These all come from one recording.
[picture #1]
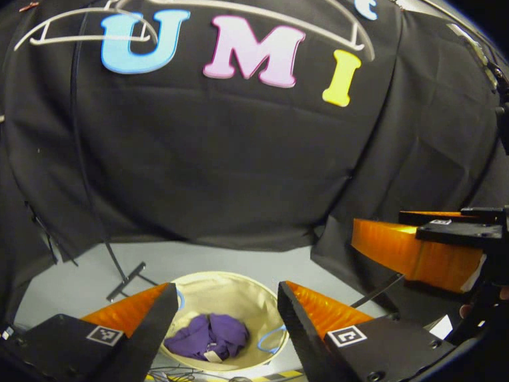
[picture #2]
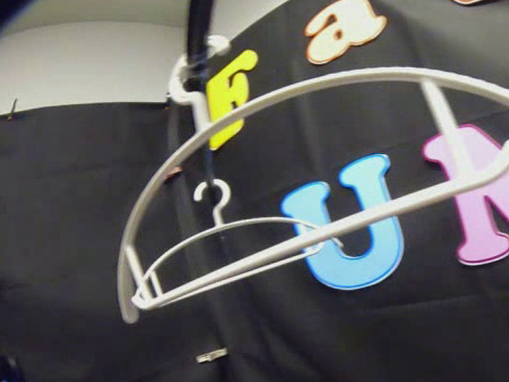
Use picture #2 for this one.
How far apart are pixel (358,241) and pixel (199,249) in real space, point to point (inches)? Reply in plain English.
The distance is about 24.1 inches.
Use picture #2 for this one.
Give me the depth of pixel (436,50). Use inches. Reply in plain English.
It's roughly 24.0 inches from the lens.
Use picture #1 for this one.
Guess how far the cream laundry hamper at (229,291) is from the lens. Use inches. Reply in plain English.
25.0 inches or so.
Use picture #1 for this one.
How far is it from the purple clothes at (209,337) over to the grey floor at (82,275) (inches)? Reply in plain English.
Approximately 32.6 inches.
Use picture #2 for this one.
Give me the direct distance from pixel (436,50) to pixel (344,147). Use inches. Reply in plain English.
It comes to 12.3 inches.
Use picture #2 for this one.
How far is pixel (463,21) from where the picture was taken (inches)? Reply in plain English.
Around 22.5 inches.
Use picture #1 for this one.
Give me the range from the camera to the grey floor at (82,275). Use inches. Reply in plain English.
30.3 inches or so.
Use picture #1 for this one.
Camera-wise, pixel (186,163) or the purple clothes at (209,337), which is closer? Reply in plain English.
the purple clothes at (209,337)
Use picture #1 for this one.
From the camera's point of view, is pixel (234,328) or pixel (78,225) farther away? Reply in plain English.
Pixel (78,225) is deeper.
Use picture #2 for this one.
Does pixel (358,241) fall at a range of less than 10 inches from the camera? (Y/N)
N
